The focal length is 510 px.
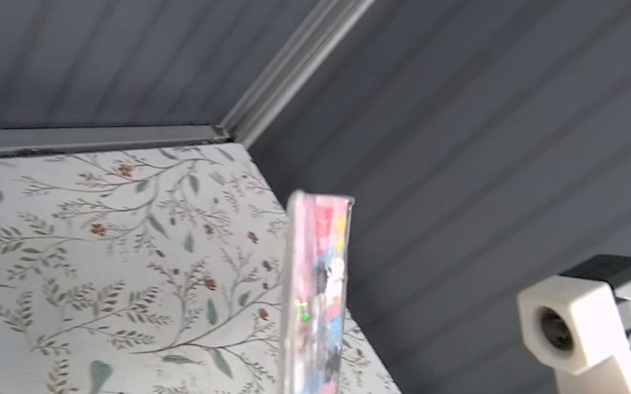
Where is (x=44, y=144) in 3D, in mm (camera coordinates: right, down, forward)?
(-266, -45, 507)

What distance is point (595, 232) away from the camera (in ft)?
1.967

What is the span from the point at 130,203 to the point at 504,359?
493 millimetres

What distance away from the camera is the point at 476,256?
26.06 inches

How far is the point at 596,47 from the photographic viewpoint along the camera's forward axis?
590mm

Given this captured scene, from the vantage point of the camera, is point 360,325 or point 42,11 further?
point 360,325

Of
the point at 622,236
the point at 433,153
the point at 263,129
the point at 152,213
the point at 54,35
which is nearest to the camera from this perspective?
the point at 54,35

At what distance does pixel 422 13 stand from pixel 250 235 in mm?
326

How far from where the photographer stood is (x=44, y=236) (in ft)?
1.431

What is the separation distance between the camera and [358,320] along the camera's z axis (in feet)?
2.453

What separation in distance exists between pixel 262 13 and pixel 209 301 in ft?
1.044

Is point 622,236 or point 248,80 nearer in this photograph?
point 622,236

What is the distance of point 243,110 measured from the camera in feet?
2.554

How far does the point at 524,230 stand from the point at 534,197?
0.124ft

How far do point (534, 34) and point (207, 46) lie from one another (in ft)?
1.195

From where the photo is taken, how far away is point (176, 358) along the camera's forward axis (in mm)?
456

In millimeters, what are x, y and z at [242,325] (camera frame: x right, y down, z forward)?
(-80, 133, 544)

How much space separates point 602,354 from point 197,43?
519 millimetres

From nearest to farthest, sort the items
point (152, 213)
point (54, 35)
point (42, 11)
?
point (42, 11) < point (54, 35) < point (152, 213)

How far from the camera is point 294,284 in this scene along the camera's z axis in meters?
0.089

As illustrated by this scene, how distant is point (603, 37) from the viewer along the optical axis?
587 mm

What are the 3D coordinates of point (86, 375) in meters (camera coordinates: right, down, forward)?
(-0.183, 0.133, 0.385)

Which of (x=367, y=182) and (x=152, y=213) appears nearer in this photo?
(x=152, y=213)
